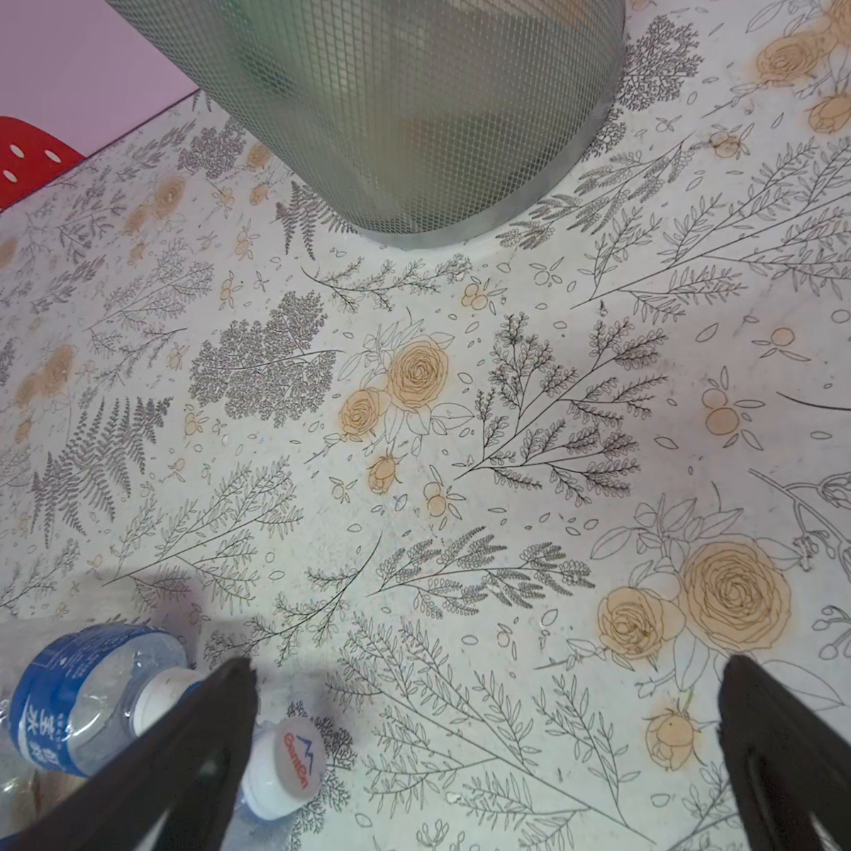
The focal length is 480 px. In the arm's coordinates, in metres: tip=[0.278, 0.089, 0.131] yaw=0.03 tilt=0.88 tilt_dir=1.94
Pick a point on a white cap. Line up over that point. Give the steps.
White cap: pixel (285, 769)
Going straight down, the gripper lands at: (597, 646)
Gap right in the picture ≈ -0.126 m
Gap up in the picture ≈ -0.046 m
Picture right, in the arm's axes = (cos(yaw), sin(yaw)) = (cos(0.03), sin(0.03)) = (1.000, 0.030)
Picture up, in the arm's axes = (-sin(yaw), cos(yaw)) = (-0.030, 1.000)
Move = gap right × picture right + gap up × picture up = -0.126 × (1.000, 0.030) + (-0.046) × (-0.030, 1.000) = (-0.125, -0.050) m
Target = tip + move = (0.278, 0.089) + (-0.125, -0.050) = (0.153, 0.039) m
Distance to move = √((-0.125)² + (-0.050)²) = 0.135 m
Lined up before the move (within 0.02 m)? 0.135 ≥ 0.02, so no
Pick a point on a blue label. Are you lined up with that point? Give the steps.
Blue label: pixel (63, 666)
Going straight down, the gripper lands at: (597, 646)
Gap right in the picture ≈ -0.255 m
Gap up in the picture ≈ -0.014 m
Picture right, in the arm's axes = (cos(yaw), sin(yaw)) = (cos(0.03), sin(0.03)) = (1.000, 0.030)
Picture up, in the arm's axes = (-sin(yaw), cos(yaw)) = (-0.030, 1.000)
Move = gap right × picture right + gap up × picture up = -0.255 × (1.000, 0.030) + (-0.014) × (-0.030, 1.000) = (-0.255, -0.022) m
Target = tip + move = (0.278, 0.089) + (-0.255, -0.022) = (0.023, 0.067) m
Distance to move = √((-0.255)² + (-0.022)²) = 0.256 m
Lined up (within 0.02 m)? 0.256 ≥ 0.02, so no
